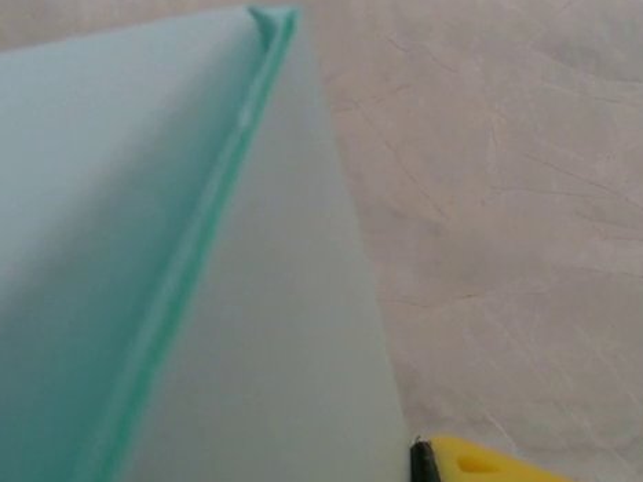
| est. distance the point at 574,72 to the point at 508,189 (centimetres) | 5.8 |
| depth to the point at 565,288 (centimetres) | 19.2 |
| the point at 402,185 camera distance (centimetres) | 20.9 |
